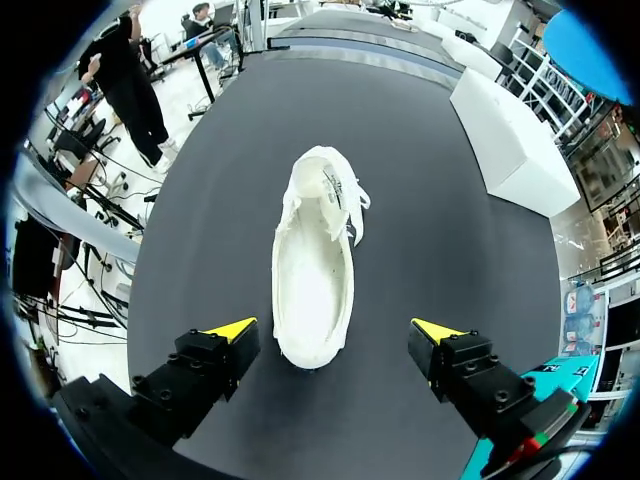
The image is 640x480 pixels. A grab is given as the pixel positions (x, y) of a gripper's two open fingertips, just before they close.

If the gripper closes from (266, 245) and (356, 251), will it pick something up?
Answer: Yes

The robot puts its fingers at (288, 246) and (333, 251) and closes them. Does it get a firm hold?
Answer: No

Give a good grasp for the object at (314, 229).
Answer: [[269, 261], [355, 266]]

